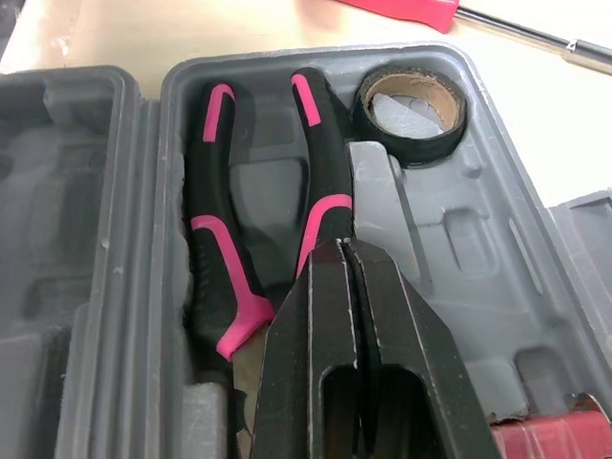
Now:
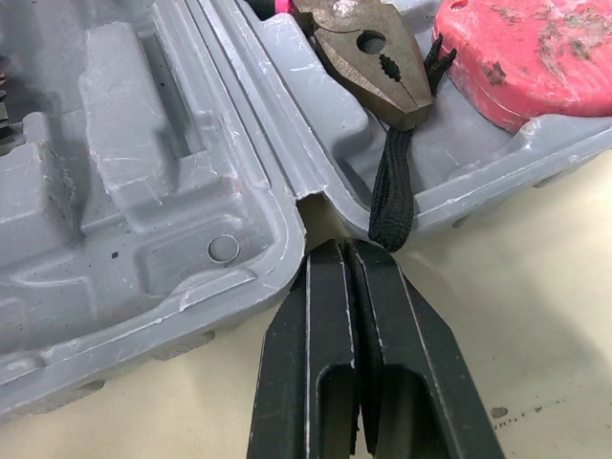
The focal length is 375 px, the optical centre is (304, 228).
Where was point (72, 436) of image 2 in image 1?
out of view
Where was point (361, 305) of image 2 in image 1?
on the gripper
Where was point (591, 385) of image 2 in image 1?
out of view
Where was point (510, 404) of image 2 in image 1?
out of view
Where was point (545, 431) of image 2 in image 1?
out of view
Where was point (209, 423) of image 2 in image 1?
out of view
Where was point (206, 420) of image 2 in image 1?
out of view
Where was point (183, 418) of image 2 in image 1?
out of view
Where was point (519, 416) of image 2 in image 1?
out of view
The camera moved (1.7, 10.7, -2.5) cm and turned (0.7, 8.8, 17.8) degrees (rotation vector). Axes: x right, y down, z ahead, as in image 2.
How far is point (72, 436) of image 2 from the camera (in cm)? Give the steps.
In image 1: out of view, so can't triangulate
Depth ≈ 8.5 cm
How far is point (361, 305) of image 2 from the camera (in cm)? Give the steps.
In image 1: it moves with the camera, so can't triangulate
Depth ≈ 7.0 cm
